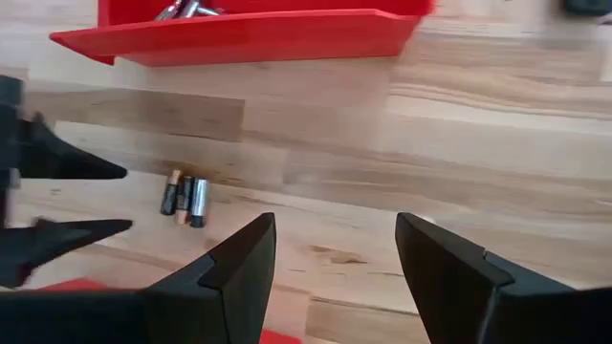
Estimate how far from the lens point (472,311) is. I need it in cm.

6.5 centimeters.

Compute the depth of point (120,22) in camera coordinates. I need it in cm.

29.6 centimeters.

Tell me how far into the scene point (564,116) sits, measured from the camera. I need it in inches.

10.1 inches.

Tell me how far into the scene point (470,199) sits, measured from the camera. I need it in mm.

271 millimeters.

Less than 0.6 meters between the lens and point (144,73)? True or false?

True.

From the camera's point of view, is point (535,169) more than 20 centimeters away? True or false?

True.

